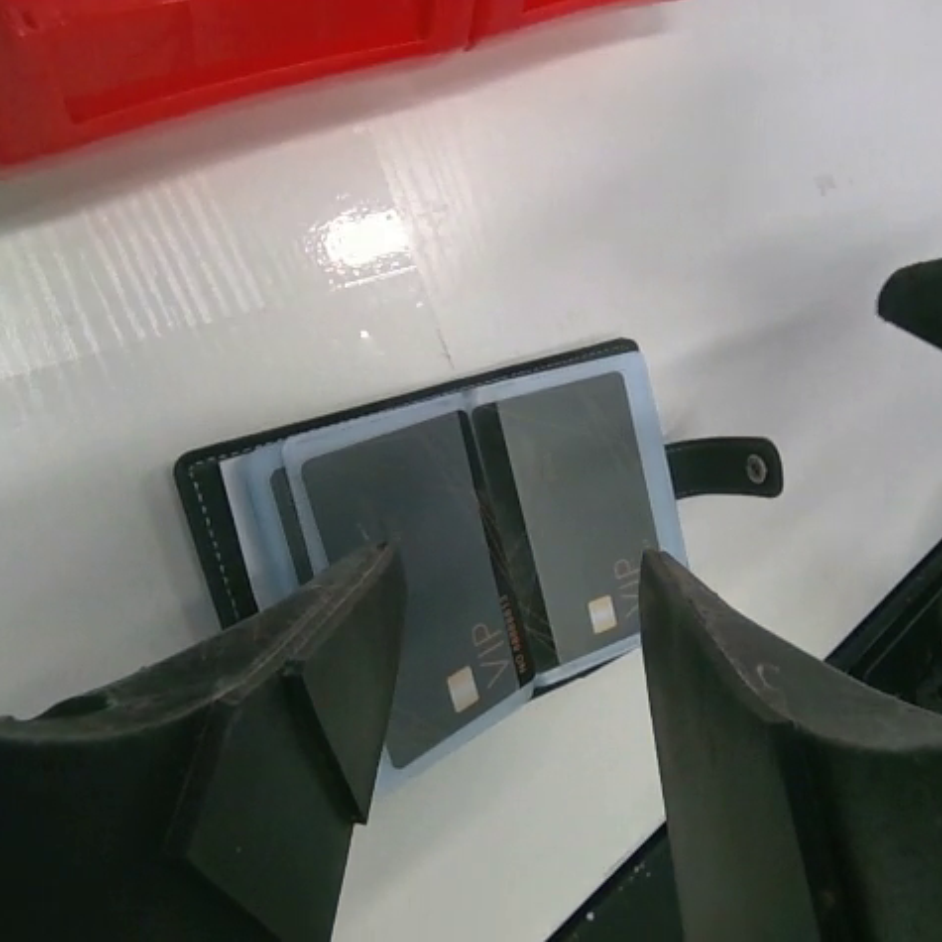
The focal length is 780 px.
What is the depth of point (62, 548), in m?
0.170
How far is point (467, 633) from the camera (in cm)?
22.1
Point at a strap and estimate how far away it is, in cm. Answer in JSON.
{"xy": [730, 465], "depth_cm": 27.4}
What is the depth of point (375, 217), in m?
0.219
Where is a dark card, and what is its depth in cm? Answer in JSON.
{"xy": [401, 486], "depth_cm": 20.8}
